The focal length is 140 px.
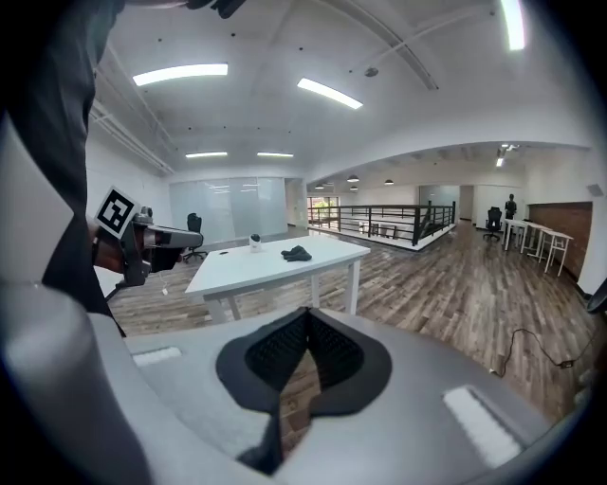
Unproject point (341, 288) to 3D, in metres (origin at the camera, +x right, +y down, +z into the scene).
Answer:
(0.413, 0.583, 1.640)

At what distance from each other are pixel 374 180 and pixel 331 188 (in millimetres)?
1723

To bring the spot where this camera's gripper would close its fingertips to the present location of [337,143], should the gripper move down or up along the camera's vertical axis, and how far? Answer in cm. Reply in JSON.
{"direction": "up", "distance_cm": 293.7}

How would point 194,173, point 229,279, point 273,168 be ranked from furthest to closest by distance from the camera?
point 273,168
point 194,173
point 229,279

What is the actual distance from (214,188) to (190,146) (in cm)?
162.4

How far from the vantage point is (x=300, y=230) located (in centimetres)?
556.2

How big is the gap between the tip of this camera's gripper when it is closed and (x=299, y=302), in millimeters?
1478

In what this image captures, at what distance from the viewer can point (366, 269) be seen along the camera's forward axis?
2.038 metres

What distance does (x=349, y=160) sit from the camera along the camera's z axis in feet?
12.091

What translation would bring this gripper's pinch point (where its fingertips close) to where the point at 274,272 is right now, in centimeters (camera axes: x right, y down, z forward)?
(-12.7, 8.0, 46.2)

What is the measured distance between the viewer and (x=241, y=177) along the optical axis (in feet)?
14.655

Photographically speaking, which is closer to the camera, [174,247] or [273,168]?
[174,247]

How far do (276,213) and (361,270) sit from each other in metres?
4.055

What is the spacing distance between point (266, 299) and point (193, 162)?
5022 millimetres

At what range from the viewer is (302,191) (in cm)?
562.8

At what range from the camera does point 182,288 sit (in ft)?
5.520

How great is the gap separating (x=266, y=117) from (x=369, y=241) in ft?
14.111

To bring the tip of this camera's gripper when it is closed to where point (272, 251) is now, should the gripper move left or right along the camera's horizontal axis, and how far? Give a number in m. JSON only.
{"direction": "left", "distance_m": 0.202}

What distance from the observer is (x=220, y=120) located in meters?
2.752

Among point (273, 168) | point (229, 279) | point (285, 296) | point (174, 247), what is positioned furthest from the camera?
point (273, 168)

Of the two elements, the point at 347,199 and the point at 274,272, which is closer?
the point at 274,272

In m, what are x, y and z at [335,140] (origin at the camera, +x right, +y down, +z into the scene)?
(0.837, -2.987, 3.763)

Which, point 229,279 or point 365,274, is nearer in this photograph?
point 229,279

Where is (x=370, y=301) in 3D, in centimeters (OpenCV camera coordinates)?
(65.3, 64.3, 134.9)

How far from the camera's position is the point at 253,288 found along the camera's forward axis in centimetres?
53.6

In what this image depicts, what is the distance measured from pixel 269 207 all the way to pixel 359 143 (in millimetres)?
3604

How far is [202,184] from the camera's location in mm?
3885
